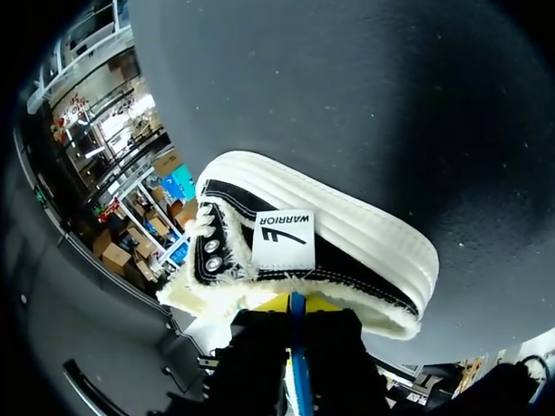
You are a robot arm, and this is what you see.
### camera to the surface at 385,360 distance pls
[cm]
approximately 39.8 centimeters

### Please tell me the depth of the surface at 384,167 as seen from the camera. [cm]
approximately 8.4 centimeters

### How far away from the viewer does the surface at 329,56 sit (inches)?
approximately 2.5 inches

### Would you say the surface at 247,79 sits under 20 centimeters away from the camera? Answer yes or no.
yes

